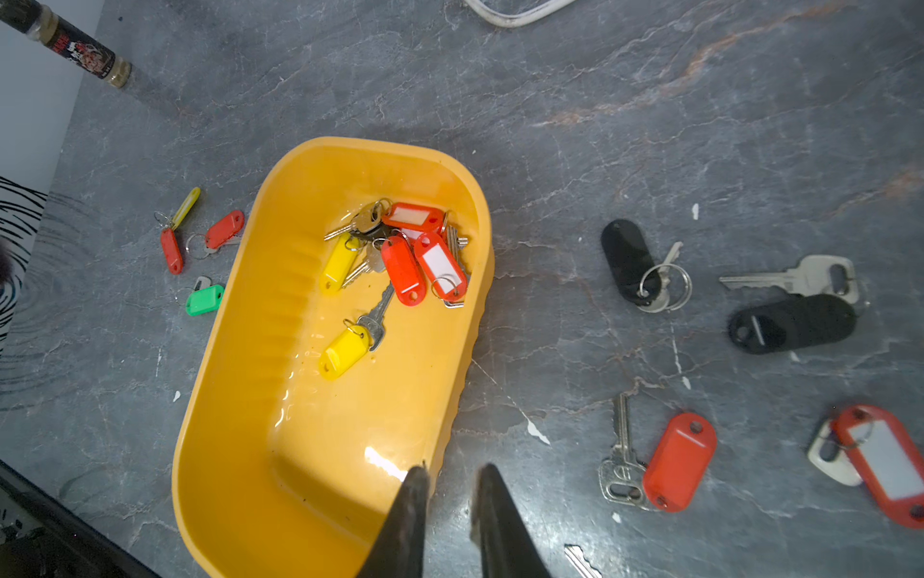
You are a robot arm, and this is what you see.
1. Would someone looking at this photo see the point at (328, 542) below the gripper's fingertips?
yes
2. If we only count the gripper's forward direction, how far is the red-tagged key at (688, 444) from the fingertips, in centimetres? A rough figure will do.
5 centimetres
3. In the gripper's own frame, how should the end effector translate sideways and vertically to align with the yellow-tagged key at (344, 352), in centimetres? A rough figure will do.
left by 8 centimetres, down by 6 centimetres
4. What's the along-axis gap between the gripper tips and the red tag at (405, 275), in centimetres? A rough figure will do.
15 centimetres
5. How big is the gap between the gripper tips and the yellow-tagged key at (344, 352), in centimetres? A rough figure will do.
17 centimetres
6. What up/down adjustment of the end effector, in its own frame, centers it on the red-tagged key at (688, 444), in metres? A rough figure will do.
down by 0.06 metres
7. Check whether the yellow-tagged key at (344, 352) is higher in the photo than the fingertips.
yes
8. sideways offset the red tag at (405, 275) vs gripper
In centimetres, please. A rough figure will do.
left by 3 centimetres
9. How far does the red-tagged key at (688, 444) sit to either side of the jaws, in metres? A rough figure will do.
right by 0.12 metres
